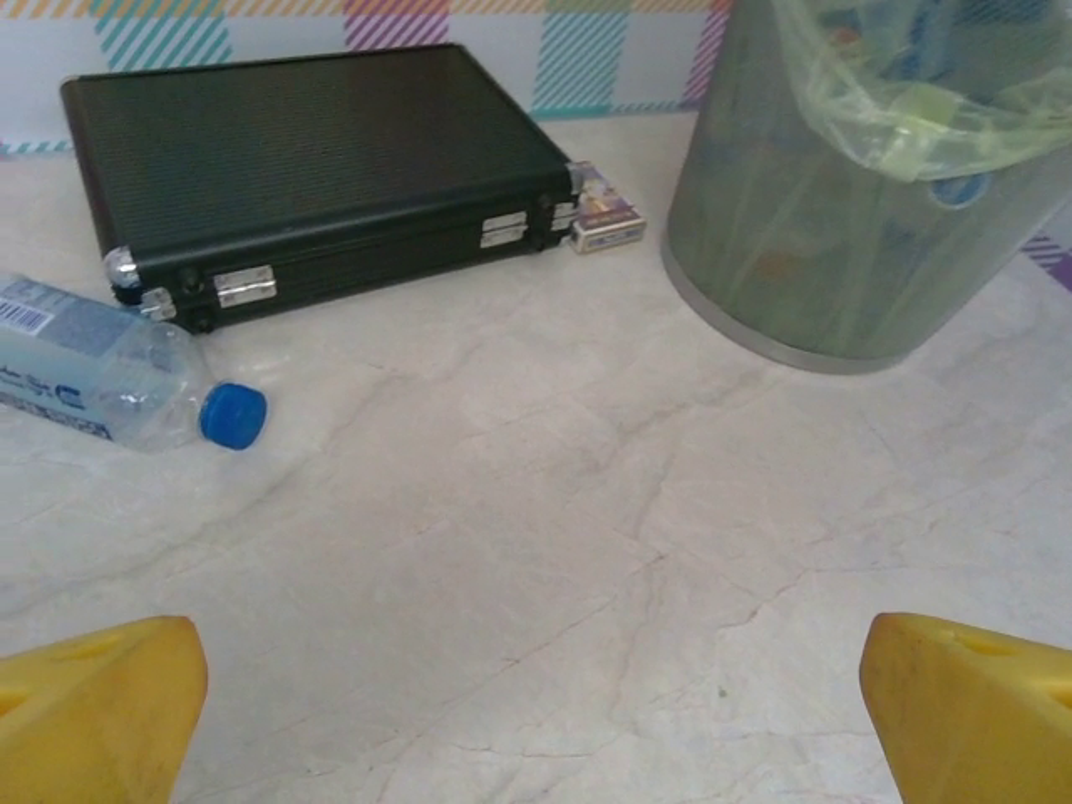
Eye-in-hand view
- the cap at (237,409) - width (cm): 3
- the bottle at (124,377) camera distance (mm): 307
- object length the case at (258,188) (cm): 29
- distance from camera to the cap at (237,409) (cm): 32
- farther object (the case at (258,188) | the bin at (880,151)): case
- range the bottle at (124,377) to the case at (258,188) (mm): 144
